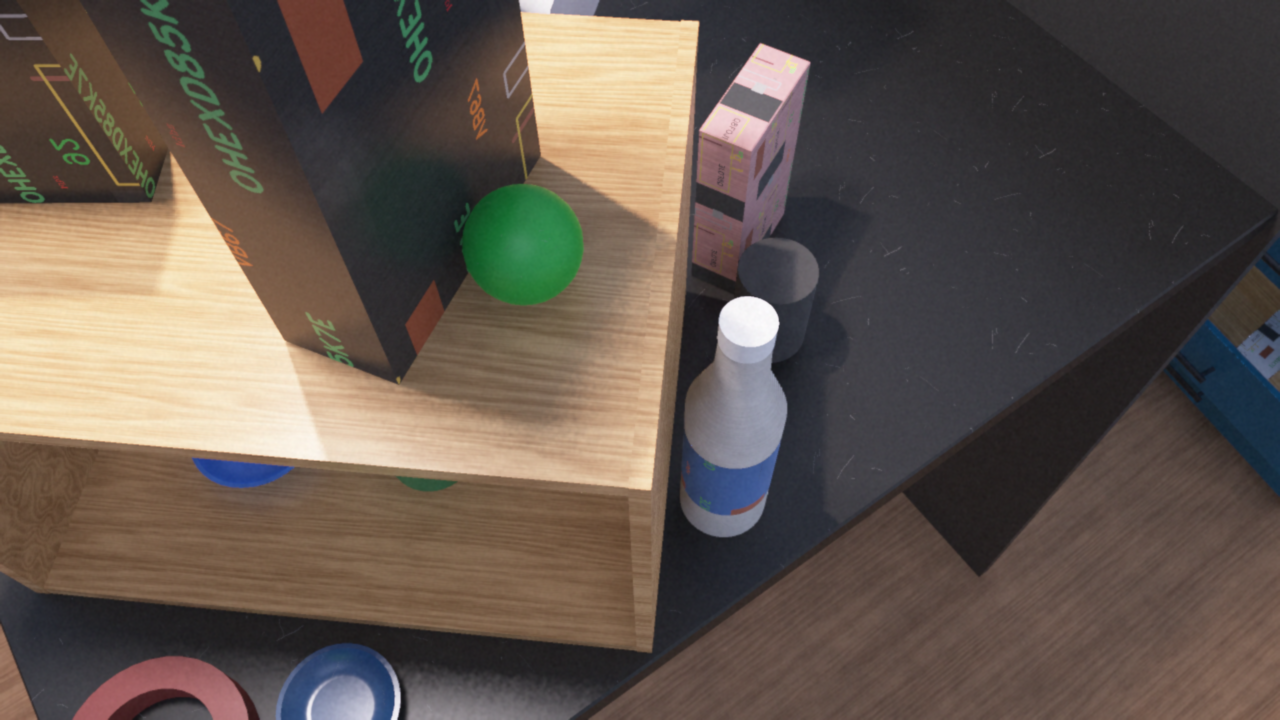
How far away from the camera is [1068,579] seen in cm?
163.6

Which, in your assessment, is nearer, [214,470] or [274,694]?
[274,694]

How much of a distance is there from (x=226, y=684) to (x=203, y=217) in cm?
30.4

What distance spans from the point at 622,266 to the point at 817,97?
0.490 m

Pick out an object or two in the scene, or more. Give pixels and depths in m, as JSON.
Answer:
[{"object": "box", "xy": [746, 163], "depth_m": 0.674}, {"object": "bottle", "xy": [733, 424], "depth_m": 0.573}]

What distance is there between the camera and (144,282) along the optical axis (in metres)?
0.490

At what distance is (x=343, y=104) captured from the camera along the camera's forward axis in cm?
34.2

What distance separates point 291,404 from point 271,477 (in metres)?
0.269

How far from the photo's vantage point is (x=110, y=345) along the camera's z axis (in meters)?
0.472

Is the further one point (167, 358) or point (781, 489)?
point (781, 489)

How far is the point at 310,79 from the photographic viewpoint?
320 mm

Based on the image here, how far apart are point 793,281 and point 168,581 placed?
18.52 inches

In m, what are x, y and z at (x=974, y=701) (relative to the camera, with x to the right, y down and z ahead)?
(0.506, 0.516, 1.543)

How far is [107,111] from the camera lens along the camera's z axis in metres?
0.472

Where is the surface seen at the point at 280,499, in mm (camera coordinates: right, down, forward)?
(-251, 97, 713)

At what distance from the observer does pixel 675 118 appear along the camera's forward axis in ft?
1.766

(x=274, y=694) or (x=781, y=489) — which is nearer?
(x=274, y=694)

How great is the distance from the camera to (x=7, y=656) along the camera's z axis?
62.75 inches
